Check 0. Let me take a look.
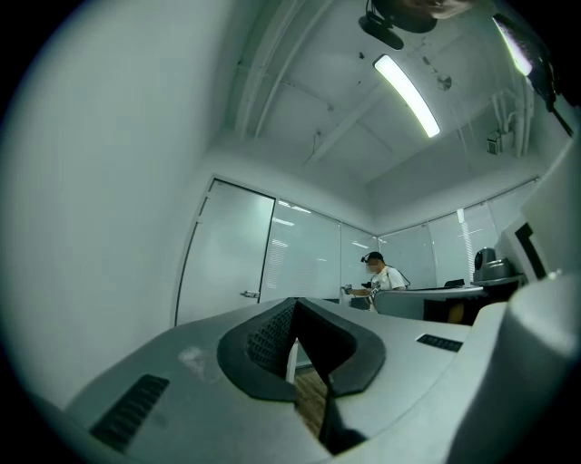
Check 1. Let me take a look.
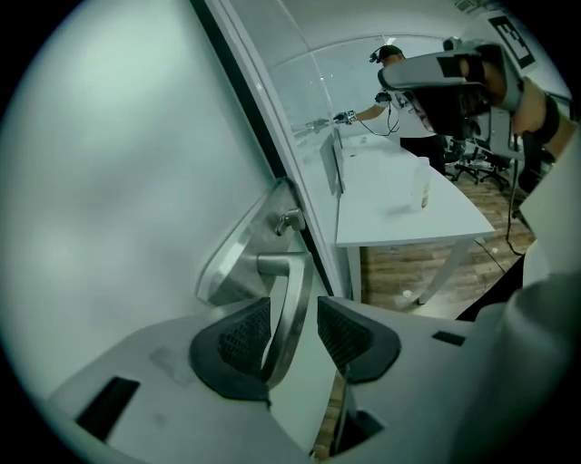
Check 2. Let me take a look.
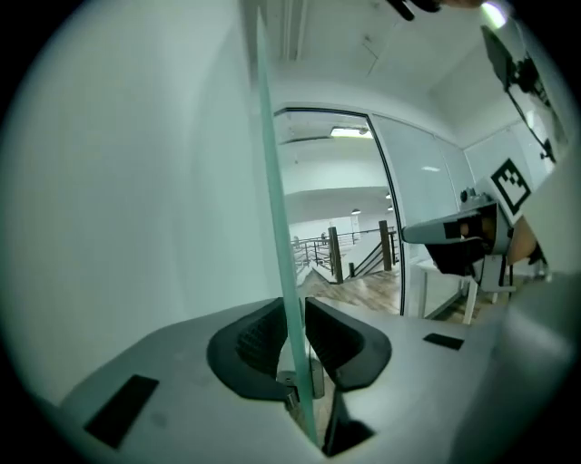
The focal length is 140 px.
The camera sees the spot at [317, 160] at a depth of 301 cm.
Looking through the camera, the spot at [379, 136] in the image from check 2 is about 109 cm away.
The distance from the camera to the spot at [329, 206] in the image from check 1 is 47 cm.
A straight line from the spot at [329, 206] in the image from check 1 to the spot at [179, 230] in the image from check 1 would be 44 cm long.
